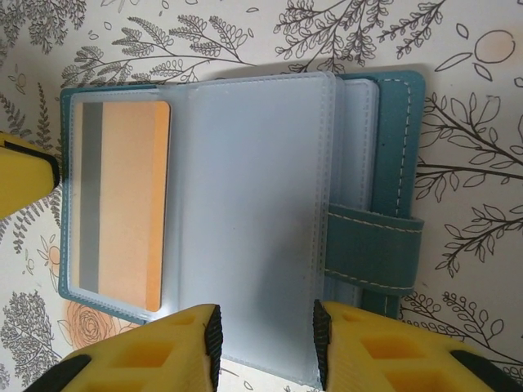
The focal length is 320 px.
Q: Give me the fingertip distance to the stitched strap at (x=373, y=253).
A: The fingertips are 3.5 cm from the stitched strap at (x=373, y=253).
